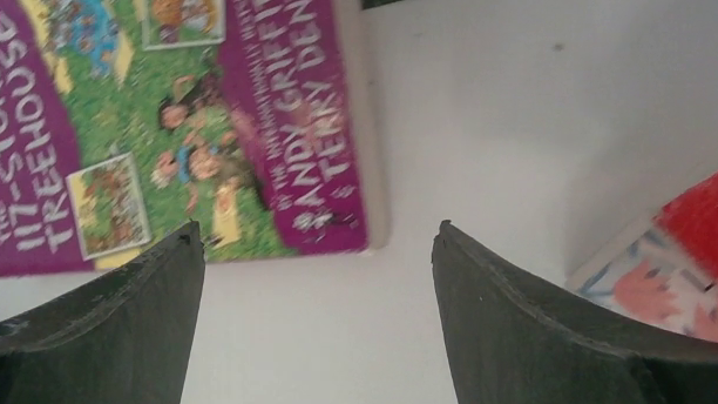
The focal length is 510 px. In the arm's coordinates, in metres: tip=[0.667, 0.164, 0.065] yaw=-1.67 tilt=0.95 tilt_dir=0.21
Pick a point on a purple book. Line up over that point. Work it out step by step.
Purple book: at (163, 71)
Where the gripper would land: (349, 223)
Error right in the picture ~ -0.077 m
Error up in the picture ~ 0.058 m
Picture right, in the arm's axes = (cos(yaw), sin(yaw)) = (cos(-1.67), sin(-1.67)) = (-0.099, -0.995)
Picture up, in the arm's axes = (-sin(yaw), cos(yaw)) = (0.995, -0.099)
Move = error right * picture right + error up * picture up = -0.077 * (-0.099, -0.995) + 0.058 * (0.995, -0.099) = (0.065, 0.071) m
New position = tip + move = (0.667, 0.164) + (0.065, 0.071) = (0.732, 0.235) m
Distance to move = sqrt(0.065**2 + 0.071**2) = 0.096 m
Lined up before the move (within 0.02 m)? 0.096 >= 0.02, so no
